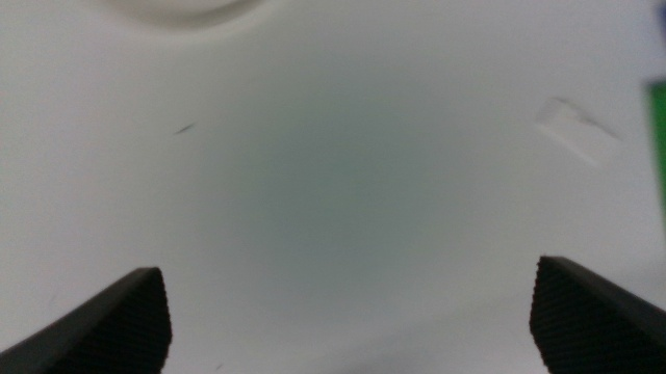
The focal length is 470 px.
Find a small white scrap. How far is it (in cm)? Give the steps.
Location: (575, 131)
Endpoints: (543, 107), (612, 154)
Span in pixels = sqrt((612 - 543)**2 + (154 - 107)**2) = 83 px
Physical span ~ 5.5 cm
Distance from the camera = focal length * physical span / span in pixels = 470 * 5.5 / 83 = 31.1 cm
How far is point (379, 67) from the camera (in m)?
0.326
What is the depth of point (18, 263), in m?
0.324
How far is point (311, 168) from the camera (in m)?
0.324
